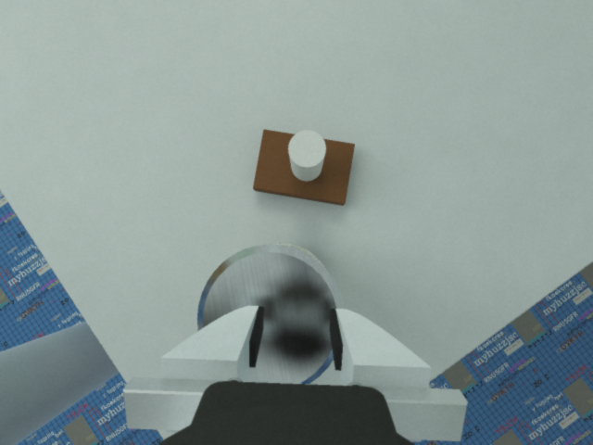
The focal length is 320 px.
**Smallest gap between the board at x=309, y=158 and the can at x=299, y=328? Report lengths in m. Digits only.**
0.039

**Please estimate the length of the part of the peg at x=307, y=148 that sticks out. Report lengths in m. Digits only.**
0.048

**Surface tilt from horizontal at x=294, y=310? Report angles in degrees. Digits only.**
0

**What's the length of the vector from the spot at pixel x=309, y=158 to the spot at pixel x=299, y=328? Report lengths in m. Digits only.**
0.108

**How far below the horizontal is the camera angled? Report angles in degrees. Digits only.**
86

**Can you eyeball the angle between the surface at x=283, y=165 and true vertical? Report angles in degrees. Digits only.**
90

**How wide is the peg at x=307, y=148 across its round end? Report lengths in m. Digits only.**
0.025

